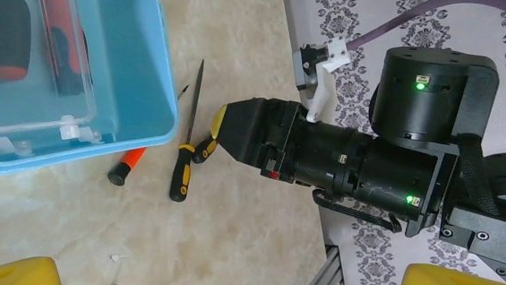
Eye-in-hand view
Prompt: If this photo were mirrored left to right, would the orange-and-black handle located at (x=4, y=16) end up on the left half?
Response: no

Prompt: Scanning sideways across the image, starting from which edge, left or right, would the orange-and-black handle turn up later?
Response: right

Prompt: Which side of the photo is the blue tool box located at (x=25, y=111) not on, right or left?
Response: right

